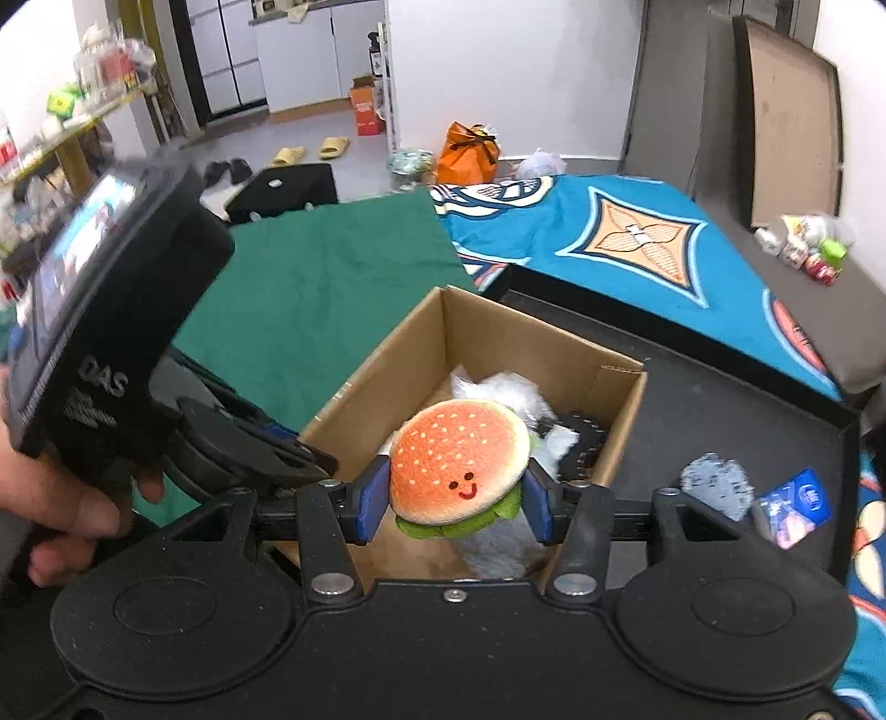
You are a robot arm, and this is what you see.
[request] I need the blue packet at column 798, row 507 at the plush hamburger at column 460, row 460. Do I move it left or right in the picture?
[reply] left
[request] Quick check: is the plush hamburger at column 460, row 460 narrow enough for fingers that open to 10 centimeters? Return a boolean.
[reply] true
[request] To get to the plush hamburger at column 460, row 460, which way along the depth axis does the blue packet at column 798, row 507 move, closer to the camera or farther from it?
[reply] closer
